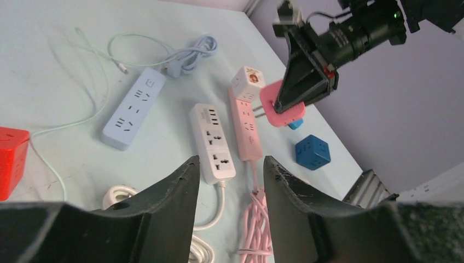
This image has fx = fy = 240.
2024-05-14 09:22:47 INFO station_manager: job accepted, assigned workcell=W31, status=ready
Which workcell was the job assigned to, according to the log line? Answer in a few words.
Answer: Workcell W31
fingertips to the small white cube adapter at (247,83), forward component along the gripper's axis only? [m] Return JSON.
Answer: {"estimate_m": 0.320}
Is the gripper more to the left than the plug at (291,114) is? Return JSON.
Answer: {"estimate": true}
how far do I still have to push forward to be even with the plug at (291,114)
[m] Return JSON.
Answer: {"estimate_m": 0.153}
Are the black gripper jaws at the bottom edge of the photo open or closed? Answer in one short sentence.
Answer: The gripper jaws are open.
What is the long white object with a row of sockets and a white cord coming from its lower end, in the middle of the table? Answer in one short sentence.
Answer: It is a white power strip.
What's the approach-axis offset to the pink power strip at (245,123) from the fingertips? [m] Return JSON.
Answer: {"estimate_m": 0.267}
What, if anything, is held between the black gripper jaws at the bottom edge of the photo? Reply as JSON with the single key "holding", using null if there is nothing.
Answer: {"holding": null}
